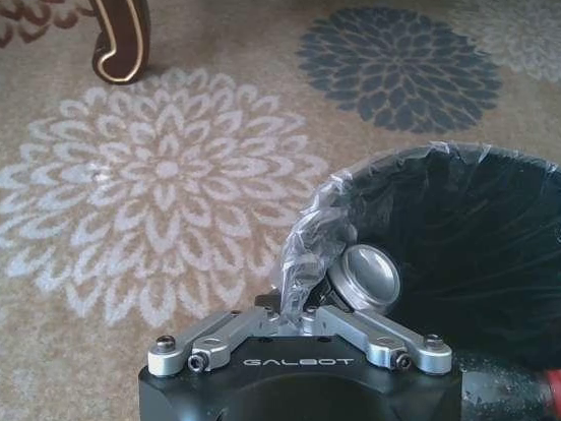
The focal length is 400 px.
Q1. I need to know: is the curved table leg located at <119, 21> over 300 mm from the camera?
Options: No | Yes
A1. Yes

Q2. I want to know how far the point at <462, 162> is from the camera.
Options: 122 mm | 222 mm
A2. 222 mm

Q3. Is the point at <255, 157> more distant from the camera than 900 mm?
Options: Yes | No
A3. No

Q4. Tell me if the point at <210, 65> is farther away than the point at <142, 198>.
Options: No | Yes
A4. Yes

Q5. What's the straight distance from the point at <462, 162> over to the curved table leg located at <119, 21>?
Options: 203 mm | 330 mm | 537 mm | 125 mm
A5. 537 mm

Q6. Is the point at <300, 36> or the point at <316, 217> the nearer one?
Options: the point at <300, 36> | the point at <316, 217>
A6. the point at <316, 217>

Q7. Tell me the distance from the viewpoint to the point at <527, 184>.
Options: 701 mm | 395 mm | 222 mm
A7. 222 mm

